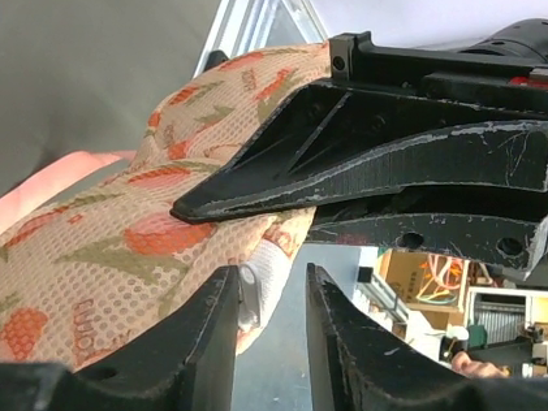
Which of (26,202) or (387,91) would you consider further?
(26,202)

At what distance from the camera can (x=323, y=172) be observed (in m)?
0.17

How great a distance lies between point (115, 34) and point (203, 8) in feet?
0.45

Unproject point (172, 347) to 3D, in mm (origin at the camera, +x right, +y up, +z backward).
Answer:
(-17, -24, -85)

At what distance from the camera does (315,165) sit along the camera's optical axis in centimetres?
17.8

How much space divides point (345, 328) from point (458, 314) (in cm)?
307.0

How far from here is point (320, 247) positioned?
0.77 metres

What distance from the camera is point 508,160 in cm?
15.7

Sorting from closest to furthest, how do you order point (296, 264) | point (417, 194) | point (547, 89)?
point (547, 89) → point (417, 194) → point (296, 264)

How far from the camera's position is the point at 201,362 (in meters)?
0.08

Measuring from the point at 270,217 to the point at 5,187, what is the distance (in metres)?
0.25

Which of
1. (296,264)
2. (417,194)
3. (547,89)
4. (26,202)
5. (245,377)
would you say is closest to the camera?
(547,89)

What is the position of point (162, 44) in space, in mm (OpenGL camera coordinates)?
(-105, 151, -477)

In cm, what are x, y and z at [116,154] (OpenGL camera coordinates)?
(-13.3, 4.3, -42.6)

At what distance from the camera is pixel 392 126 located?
186mm

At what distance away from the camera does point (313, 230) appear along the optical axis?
0.18 m

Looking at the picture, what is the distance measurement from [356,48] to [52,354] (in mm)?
155

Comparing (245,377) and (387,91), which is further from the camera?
(245,377)

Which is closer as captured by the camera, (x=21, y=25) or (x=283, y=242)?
(x=283, y=242)

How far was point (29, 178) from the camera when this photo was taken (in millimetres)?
354

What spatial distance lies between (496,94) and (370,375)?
0.13 m

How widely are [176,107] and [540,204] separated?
0.20 metres

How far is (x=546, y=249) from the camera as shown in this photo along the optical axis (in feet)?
0.59
